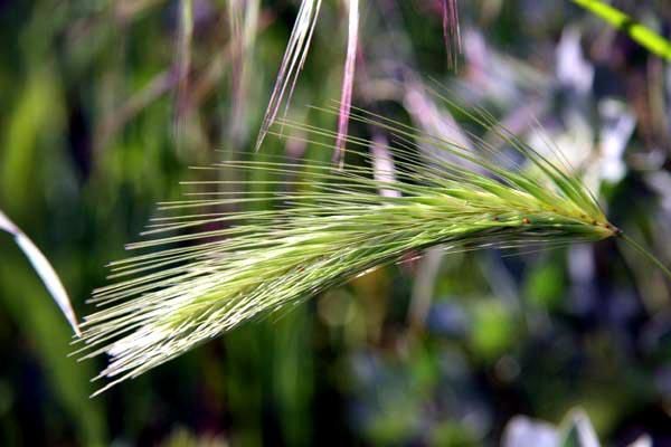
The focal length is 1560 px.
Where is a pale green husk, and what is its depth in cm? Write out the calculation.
Location: (323, 237)
Opposite edges: (86, 317), (560, 165)
Size in pixels = √((560 − 86)² + (317 − 165)²) = 498 px
Physical size ≈ 8.8 cm
Depth = focal length × physical size ÷ size in pixels = 1560 × 8.8 ÷ 498 = 27.6 cm
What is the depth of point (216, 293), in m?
0.272
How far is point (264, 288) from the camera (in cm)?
27.5
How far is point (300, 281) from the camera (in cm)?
27.7
